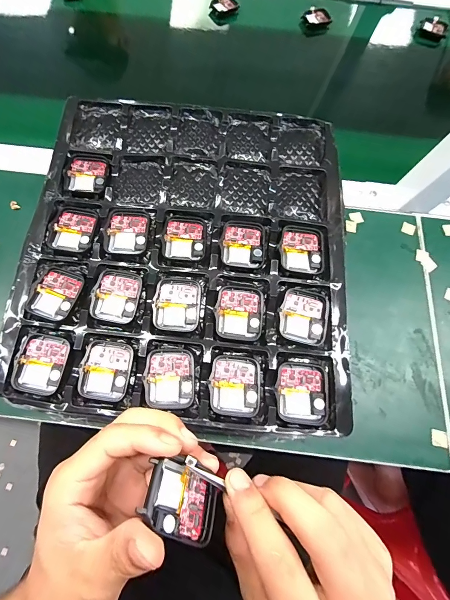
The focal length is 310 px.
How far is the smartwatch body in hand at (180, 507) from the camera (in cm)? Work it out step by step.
Endpoints: (194, 458), (168, 539)
Physical size ≈ 4.6 cm
Size in the image = √((194 - 168)² + (539 - 458)²) = 85 px
Depth = focal length × physical size / size in the image = 310 × 4.6 / 85 = 16.8 cm
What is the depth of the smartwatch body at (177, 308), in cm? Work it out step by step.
Endpoints: (176, 278), (176, 331)
Physical size ≈ 4.3 cm
Size in the image = 331 - 278 = 53 px
Depth = focal length × physical size / size in the image = 310 × 4.3 / 53 = 25.2 cm
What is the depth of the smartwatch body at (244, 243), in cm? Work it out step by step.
Endpoints: (241, 225), (241, 268)
Physical size ≈ 3.7 cm
Size in the image = 268 - 225 = 43 px
Depth = focal length × physical size / size in the image = 310 × 3.7 / 43 = 26.7 cm
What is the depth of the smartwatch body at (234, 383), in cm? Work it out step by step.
Endpoints: (234, 356), (234, 417)
Physical size ≈ 4.6 cm
Size in the image = 417 - 356 = 61 px
Depth = focal length × physical size / size in the image = 310 × 4.6 / 61 = 23.4 cm
